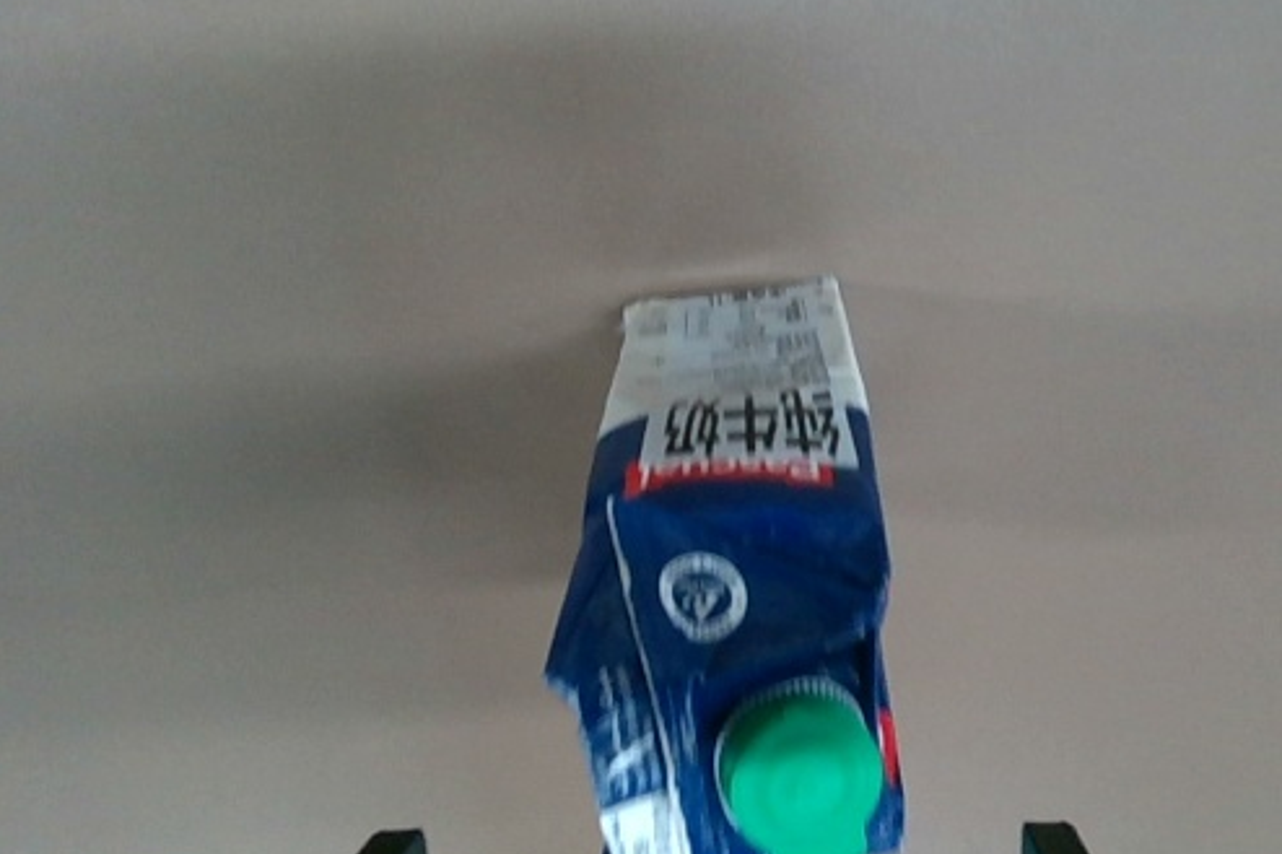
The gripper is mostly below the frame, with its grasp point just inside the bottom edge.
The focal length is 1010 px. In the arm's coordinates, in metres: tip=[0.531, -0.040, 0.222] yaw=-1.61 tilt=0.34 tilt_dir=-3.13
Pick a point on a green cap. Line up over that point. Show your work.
Green cap: at (798, 782)
Spot straight below the gripper: (728, 755)
Offset right in the picture: about 0.012 m
Offset up in the picture: about -0.007 m
Picture right, in the arm's axes = (cos(yaw), sin(yaw)) = (cos(-1.61), sin(-1.61)) = (-0.039, -0.999)
Picture up, in the arm's axes = (-sin(yaw), cos(yaw)) = (0.999, -0.039)
Move = offset right * picture right + offset up * picture up = 0.012 * (-0.039, -0.999) + (-0.007) * (0.999, -0.039) = (-0.007, -0.012) m
Goal = tip + move = (0.531, -0.040) + (-0.007, -0.012) = (0.524, -0.052) m
Distance to move = sqrt((-0.007)^2 + (-0.012)^2) = 0.014 m
Lined up before the move (within 0.02 m)? 0.014 < 0.02, so yes
